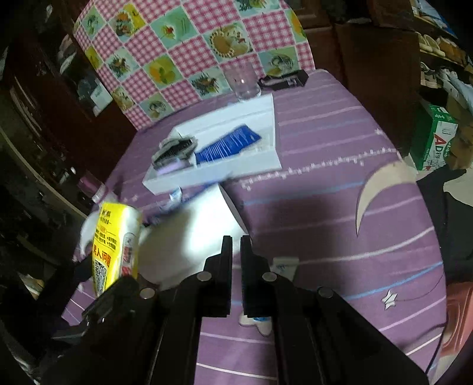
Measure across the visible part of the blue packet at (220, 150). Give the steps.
True size: about 12.3 cm
Edges: (198, 164), (252, 131)
Size in pixels = sqrt((252 - 198)^2 + (164 - 131)^2) = 63 px
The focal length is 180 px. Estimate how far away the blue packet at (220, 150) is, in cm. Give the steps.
Distance = focal length * true size / size in pixels = 180 * 12.3 / 63 = 35.1 cm
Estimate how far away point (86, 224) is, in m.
0.429
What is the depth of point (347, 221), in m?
0.173
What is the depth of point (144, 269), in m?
0.190
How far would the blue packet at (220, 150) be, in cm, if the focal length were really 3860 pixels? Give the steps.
Distance = focal length * true size / size in pixels = 3860 * 12.3 / 63 = 753.6 cm
